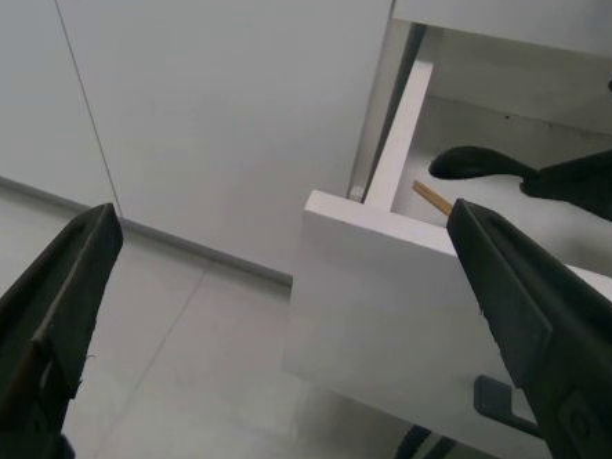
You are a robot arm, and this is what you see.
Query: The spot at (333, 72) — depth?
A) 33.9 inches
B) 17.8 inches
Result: B)
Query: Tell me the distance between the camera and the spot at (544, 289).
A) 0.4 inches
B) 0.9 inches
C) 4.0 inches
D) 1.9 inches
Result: C)
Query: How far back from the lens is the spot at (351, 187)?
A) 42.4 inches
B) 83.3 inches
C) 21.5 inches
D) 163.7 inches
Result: C)
